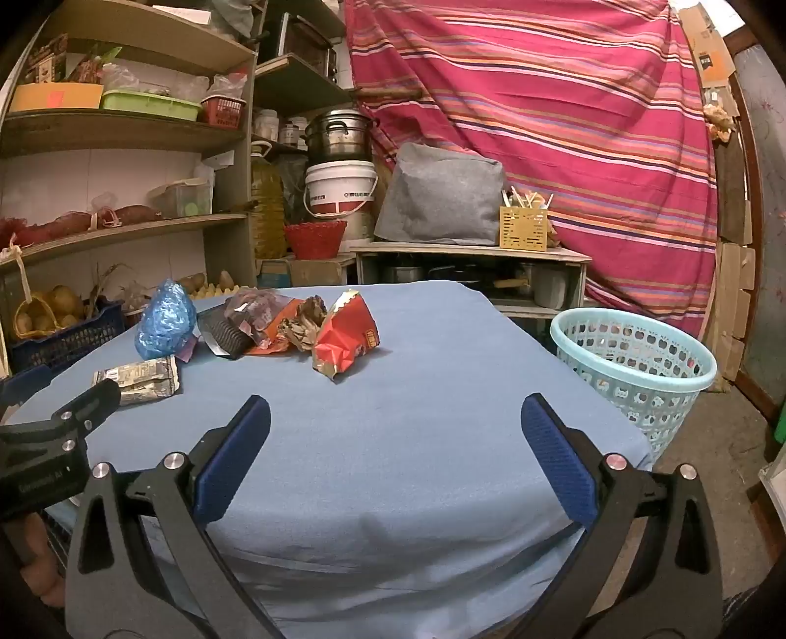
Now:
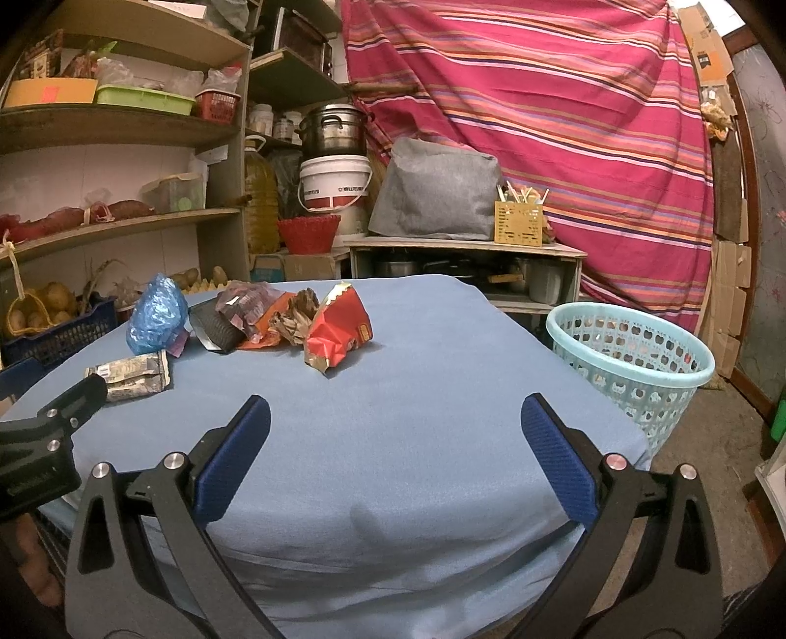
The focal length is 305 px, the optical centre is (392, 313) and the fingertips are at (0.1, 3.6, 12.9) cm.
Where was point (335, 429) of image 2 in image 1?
[342, 432]
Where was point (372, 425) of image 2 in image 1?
[378, 428]
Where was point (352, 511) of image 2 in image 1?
[359, 513]
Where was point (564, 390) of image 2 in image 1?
[565, 391]
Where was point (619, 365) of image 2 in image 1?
[622, 371]
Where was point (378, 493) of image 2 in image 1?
[385, 494]
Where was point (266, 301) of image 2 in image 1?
[274, 307]
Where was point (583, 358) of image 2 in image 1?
[587, 364]
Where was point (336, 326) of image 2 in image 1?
[343, 332]
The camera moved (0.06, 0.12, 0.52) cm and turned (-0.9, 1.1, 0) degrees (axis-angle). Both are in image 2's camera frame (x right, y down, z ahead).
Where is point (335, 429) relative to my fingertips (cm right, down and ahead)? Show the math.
Same point in image 1: (342, 432)
Lens distortion: small
Without the rotation = (342, 432) rotated by (0.9, -1.1, 0) degrees = (336, 427)
Parallax in y = 427 - 429 = -2 px, too small to triangulate
Estimated depth ≈ 20.6 cm
Right of the camera ≈ -4.1 cm
Down from the camera ≈ 8.4 cm
Offset = (right, down, depth) - fingertips = (-4.1, 8.4, 20.6) - (0.1, 3.6, 12.9) = (-4.2, 4.8, 7.7) cm
Between the fingers? no
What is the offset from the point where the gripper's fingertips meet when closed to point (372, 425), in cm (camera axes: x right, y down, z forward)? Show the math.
Same point in image 1: (378, 428)
Lens distortion: small
Without the rotation = (378, 428) rotated by (0.9, -1.1, 0) degrees = (372, 423)
Parallax in y = 423 - 425 = -2 px, too small to triangulate
Estimated depth ≈ 20.9 cm
Right of the camera ≈ -1.5 cm
Down from the camera ≈ 8.1 cm
Offset = (right, down, depth) - fingertips = (-1.5, 8.1, 20.9) - (0.1, 3.6, 12.9) = (-1.6, 4.5, 8.0) cm
Between the fingers? no
